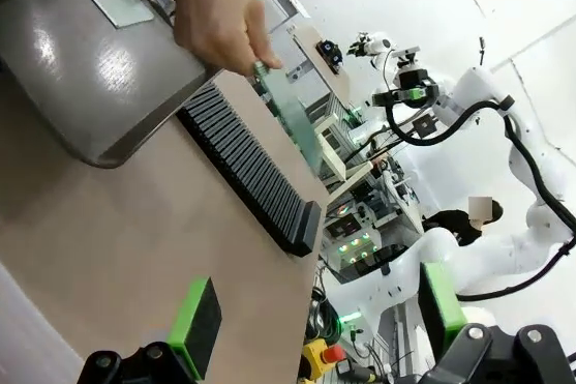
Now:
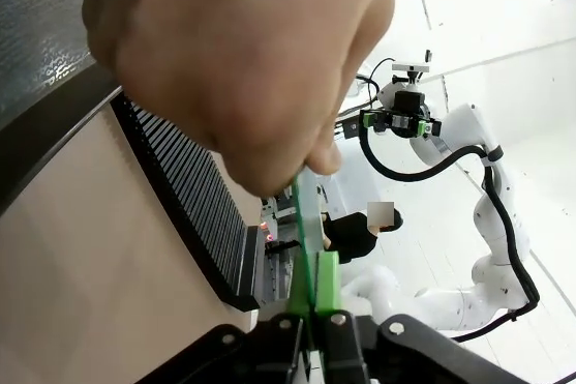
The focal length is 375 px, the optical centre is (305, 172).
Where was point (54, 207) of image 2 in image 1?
[150, 171]
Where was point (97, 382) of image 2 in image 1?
[175, 262]
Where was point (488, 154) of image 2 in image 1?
[500, 105]
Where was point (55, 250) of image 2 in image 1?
[152, 192]
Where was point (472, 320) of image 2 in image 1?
[526, 260]
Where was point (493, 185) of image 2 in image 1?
[514, 132]
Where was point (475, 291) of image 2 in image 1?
[527, 233]
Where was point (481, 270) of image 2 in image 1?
[529, 214]
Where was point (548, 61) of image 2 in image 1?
out of view
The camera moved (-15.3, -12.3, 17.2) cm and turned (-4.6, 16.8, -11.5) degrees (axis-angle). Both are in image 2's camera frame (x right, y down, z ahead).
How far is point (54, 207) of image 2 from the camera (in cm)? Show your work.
Match in image 1: (150, 171)
Lens distortion: too large to triangulate
Depth: about 24.4 cm
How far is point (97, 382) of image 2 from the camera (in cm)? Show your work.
Match in image 1: (175, 262)
Lens distortion: too large to triangulate
Depth: about 21.8 cm
